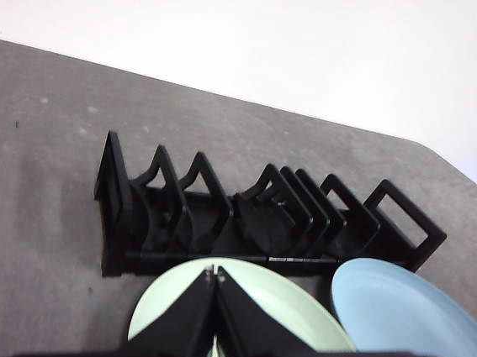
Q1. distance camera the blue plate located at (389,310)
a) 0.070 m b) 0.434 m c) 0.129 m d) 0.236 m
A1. b

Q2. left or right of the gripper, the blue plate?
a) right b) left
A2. a

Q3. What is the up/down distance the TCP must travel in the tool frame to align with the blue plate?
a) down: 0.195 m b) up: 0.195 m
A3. a

